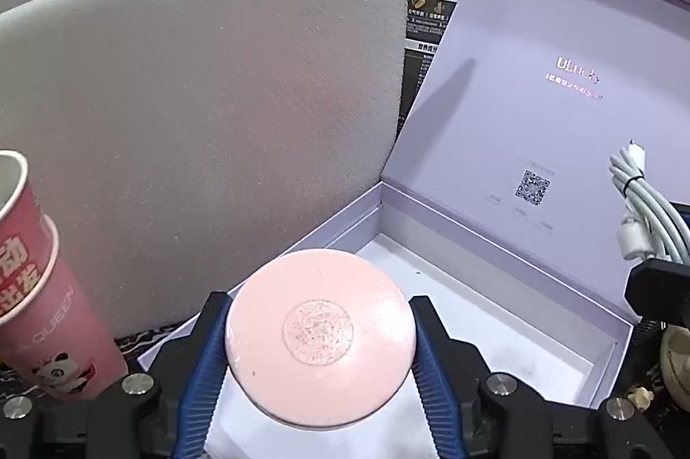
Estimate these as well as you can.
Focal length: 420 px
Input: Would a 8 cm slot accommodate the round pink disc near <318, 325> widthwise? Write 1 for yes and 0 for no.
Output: 1
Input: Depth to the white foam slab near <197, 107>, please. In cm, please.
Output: 22.3 cm
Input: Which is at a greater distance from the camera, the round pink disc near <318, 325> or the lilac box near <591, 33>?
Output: the lilac box
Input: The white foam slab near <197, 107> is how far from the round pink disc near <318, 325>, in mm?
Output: 160 mm
